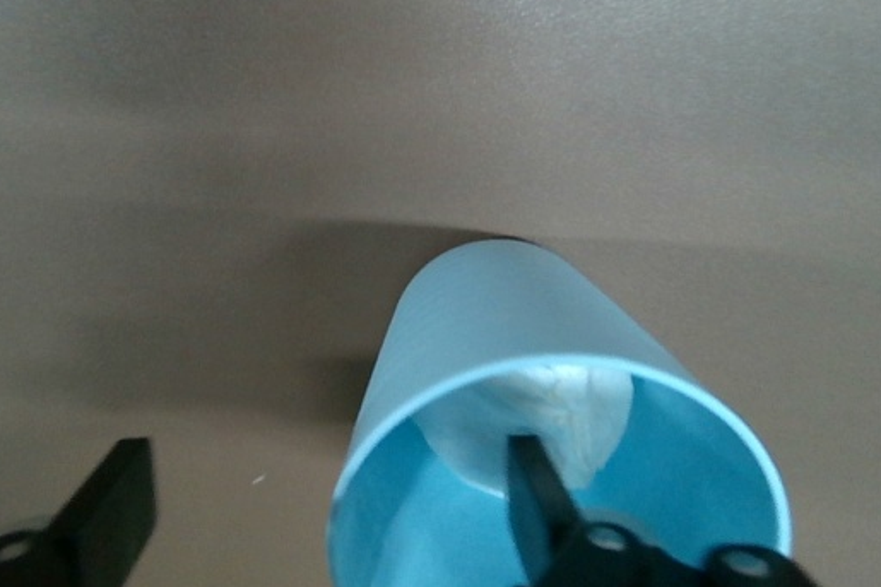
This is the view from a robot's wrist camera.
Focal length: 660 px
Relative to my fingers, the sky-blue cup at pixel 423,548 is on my right.
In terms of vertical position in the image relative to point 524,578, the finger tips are further up.
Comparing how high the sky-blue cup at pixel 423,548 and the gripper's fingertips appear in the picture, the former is lower.
